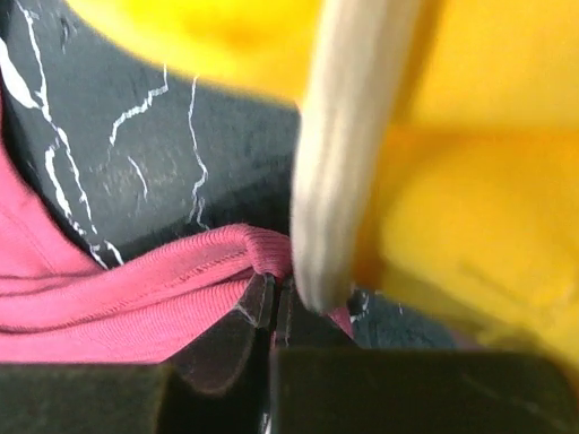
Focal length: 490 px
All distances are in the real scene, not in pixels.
[INFO] range point (124, 284) to point (413, 315): 10.4 centimetres
[INFO] depth to point (355, 67): 9.3 centimetres
[INFO] camera range to point (98, 298): 18.8 centimetres
[INFO] point (235, 204) camera range: 16.8 centimetres
[INFO] point (231, 244) distance from lens: 15.8 centimetres
[INFO] Euclidean point (98, 298)–point (355, 67): 14.1 centimetres
[INFO] estimated depth of point (124, 284): 18.0 centimetres
